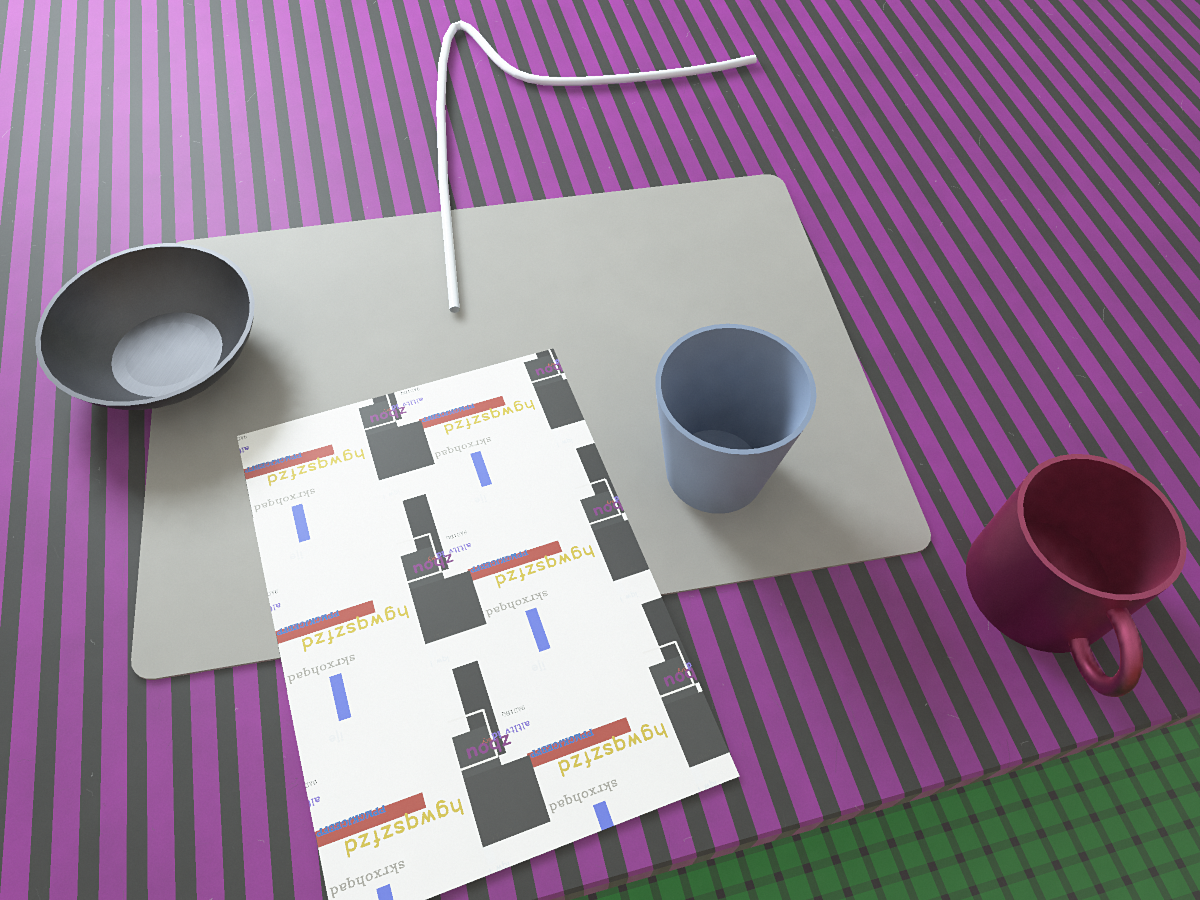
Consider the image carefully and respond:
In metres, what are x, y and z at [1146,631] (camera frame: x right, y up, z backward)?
(0.312, -0.103, -0.527)

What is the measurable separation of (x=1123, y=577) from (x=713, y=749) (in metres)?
0.255

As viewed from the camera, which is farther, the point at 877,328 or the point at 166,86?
the point at 166,86

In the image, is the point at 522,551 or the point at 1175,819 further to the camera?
the point at 1175,819

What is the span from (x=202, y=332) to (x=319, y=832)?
0.338 metres

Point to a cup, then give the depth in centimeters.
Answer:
(730, 410), 57.1 centimeters

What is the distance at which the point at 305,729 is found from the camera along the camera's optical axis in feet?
1.591

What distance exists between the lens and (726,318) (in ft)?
2.102

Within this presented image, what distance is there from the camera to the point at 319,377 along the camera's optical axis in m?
0.606

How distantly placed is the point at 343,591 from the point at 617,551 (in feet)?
0.521

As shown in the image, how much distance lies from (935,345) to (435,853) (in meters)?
0.450

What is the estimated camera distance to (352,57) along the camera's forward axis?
78.8cm

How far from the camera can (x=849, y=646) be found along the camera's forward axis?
518mm

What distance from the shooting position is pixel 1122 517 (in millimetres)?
516

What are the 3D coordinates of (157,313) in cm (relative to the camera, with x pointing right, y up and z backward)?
(-30.0, 9.2, -62.6)

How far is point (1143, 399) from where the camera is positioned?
614mm

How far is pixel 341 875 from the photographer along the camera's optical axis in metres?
0.448

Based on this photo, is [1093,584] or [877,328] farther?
[877,328]
